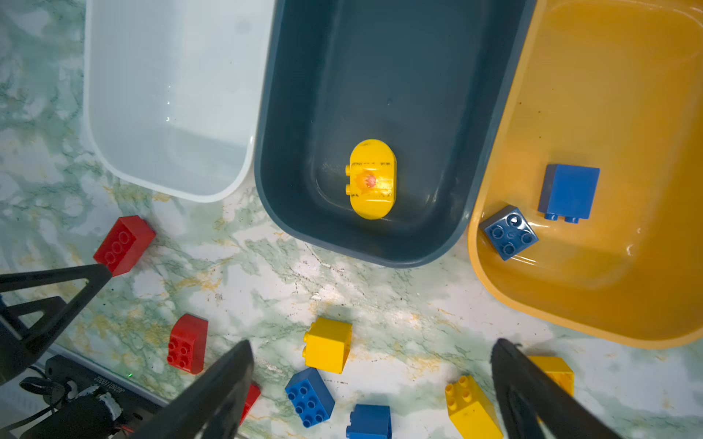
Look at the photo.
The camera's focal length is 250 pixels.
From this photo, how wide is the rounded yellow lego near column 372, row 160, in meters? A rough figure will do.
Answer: 0.04m
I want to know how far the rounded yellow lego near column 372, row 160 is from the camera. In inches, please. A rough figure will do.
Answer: 8in
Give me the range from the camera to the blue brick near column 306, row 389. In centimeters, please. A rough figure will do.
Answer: 26cm
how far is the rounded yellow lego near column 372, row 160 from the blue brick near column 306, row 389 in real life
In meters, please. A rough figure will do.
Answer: 0.23m
